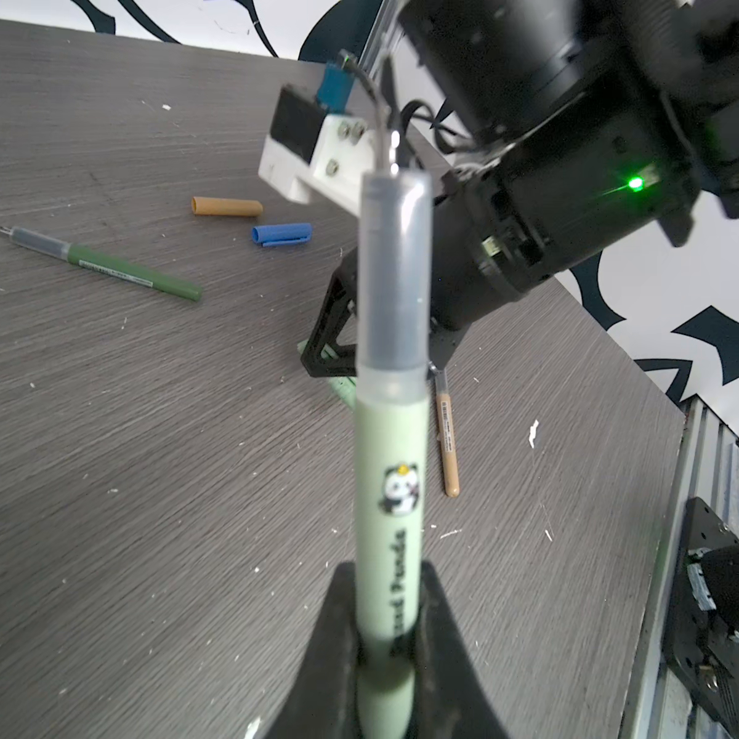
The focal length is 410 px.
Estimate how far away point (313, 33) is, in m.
0.624
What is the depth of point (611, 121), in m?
0.147
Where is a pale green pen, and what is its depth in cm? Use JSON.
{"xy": [391, 460], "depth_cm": 5.5}
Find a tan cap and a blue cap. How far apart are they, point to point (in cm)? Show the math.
Tan cap: at (225, 207), depth ~ 34.9 cm
Blue cap: at (281, 235), depth ~ 36.3 cm
Offset in the image plane ~ 4.7 cm
Depth offset = 36.3 - 34.9 = 1.4 cm
Straight-line distance = sqrt(offset in the image plane**2 + depth offset**2) = sqrt(4.7**2 + 1.4**2) = 4.9 cm
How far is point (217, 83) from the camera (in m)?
0.465
